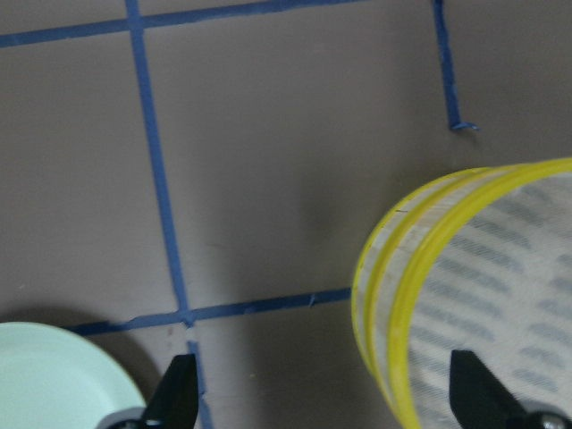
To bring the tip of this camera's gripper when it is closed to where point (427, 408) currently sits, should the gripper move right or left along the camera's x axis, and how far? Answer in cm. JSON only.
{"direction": "right", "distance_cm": 7.3}

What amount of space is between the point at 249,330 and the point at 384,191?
0.525 ft

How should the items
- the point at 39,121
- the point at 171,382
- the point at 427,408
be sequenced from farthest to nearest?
the point at 39,121, the point at 427,408, the point at 171,382

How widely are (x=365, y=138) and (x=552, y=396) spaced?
221 millimetres

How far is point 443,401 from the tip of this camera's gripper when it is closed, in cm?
14.1

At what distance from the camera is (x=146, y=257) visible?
1.122ft

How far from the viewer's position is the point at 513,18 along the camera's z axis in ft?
1.113

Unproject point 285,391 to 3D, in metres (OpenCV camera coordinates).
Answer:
(-0.002, 0.146, 0.345)

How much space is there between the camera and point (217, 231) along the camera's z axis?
0.342 meters

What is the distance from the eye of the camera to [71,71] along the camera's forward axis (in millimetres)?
338

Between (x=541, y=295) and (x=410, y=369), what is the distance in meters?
0.094

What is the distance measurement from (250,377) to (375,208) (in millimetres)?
174

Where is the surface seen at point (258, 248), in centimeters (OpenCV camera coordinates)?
(-2.4, 2.7, 34.2)

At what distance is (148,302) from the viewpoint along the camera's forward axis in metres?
0.343

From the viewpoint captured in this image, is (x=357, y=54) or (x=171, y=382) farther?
(x=357, y=54)

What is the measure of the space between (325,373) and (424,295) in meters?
0.133

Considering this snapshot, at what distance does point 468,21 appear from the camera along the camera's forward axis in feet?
1.113

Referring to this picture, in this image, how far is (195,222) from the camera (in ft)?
1.121

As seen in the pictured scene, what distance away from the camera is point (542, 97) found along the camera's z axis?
34.1 centimetres

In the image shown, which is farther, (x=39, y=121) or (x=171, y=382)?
(x=39, y=121)

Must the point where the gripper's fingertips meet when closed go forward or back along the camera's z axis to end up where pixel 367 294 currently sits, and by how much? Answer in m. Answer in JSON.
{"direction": "forward", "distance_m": 0.126}

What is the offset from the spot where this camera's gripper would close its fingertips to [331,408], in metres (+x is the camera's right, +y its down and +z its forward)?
(0.023, 0.104, 0.186)

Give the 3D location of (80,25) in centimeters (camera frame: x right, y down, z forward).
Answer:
(-16.9, -15.6, 33.7)

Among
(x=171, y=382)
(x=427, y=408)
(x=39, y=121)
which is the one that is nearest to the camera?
(x=171, y=382)

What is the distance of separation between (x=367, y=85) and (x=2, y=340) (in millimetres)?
359

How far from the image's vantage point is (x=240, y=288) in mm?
343
